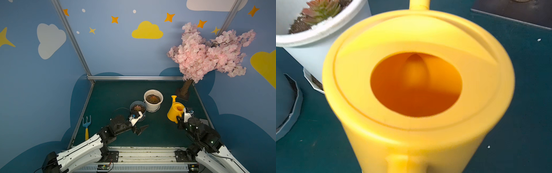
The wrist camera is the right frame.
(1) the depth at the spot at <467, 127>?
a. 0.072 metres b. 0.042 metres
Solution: a
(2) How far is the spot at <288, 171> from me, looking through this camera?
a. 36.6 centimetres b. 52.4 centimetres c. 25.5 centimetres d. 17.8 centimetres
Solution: c
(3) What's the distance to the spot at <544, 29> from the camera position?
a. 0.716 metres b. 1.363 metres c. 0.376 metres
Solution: c
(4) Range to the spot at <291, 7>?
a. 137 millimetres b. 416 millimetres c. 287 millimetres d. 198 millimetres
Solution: c
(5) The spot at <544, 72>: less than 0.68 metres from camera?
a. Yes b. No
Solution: a
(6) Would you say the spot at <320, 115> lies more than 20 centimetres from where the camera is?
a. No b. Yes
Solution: b
